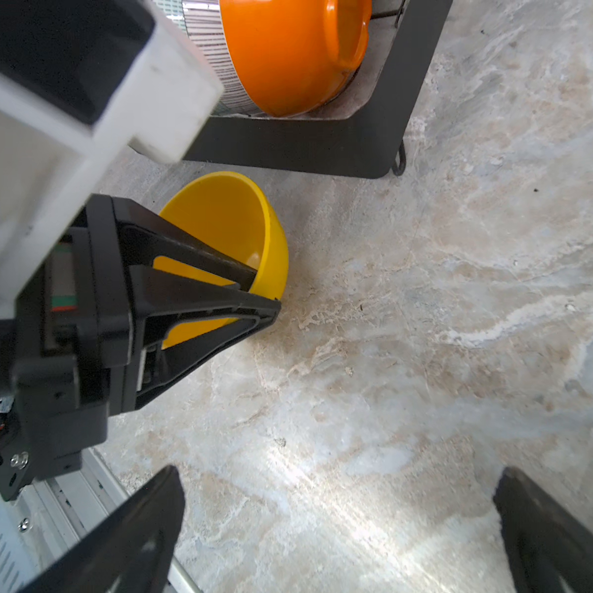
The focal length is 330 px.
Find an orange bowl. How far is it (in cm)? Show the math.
Position in the image: (296, 44)
Opposite edges: (231, 58), (362, 58)
Apparent size = 362 - 231 = 131 px
Real size ≈ 8.6 cm
Depth = focal length · real size / apparent size = 330 · 8.6 / 131 = 21.7 cm
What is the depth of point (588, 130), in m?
0.190
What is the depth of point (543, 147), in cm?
19.7
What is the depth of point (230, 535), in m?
0.208
